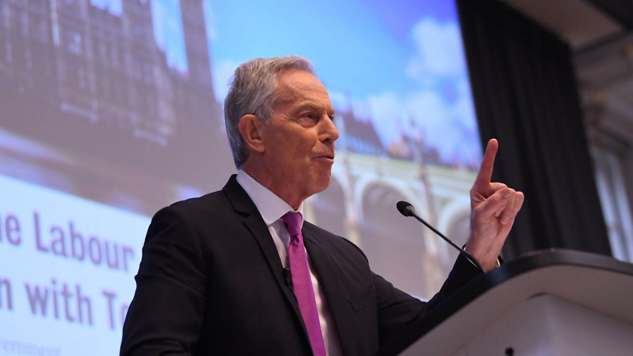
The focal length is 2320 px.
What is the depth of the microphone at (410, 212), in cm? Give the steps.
Edge pixels: (398, 201), (483, 271)
True size parallel to the image plane ≈ 17.5 cm
Size in the image = √((483 - 398)² + (271 - 201)²) = 110 px
Distance = focal length · true size / size in the image = 2320 · 17.5 / 110 = 369.1 cm
